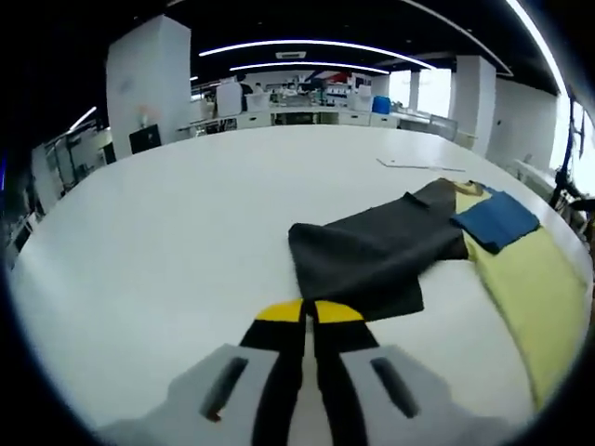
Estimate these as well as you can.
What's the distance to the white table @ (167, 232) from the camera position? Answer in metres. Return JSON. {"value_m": 0.212}
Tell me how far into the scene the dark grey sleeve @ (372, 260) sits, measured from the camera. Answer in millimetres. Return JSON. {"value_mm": 164}
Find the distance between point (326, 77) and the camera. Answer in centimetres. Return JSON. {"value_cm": 549.2}
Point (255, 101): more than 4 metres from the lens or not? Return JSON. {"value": false}
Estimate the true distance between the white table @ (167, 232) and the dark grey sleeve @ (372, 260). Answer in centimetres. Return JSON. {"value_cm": 24.7}
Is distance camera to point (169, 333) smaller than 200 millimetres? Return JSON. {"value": true}
